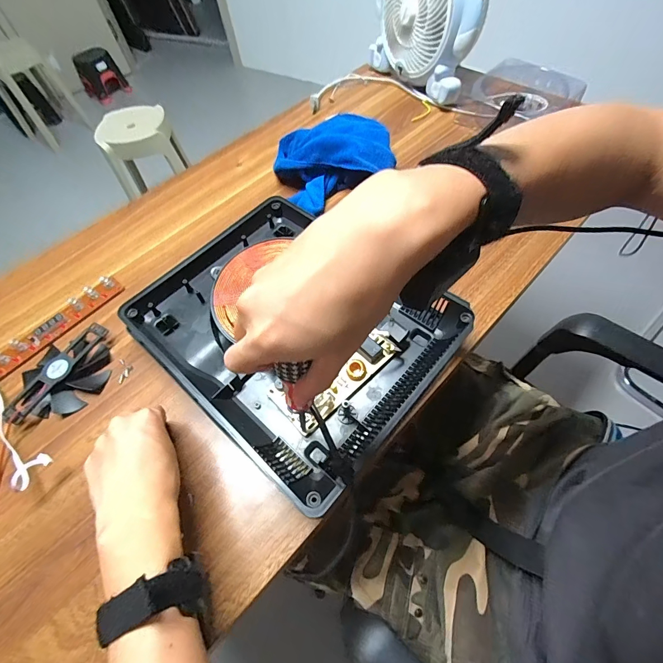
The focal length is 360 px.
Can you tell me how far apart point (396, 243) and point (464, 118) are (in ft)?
2.192

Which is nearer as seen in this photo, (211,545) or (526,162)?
(526,162)

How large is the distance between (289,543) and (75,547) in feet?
0.704

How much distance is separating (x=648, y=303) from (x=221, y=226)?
1.327 metres

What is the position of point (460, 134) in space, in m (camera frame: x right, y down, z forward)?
(0.241, -0.367, 0.666)

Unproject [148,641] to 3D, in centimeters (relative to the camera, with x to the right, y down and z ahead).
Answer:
(-10.8, 18.2, 21.0)

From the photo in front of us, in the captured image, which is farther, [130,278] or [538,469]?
[130,278]

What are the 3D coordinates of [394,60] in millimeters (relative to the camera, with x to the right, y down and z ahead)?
(132, -564, 743)

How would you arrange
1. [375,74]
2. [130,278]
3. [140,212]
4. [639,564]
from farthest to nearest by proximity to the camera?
[375,74] > [140,212] > [130,278] > [639,564]

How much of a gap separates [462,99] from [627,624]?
78.6 cm

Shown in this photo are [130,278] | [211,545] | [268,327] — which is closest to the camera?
[268,327]

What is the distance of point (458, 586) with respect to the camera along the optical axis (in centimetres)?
42.0

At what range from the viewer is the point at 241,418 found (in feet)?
1.252

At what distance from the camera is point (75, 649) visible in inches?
12.16

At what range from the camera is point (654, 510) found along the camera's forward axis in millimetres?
295

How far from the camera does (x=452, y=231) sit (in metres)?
0.183

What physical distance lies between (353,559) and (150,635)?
29.8cm

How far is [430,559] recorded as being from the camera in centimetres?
45.9

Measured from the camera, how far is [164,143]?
4.362ft

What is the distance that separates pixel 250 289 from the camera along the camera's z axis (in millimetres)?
200

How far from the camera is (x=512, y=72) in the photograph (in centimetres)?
69.1

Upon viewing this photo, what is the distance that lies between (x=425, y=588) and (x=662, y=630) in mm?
272
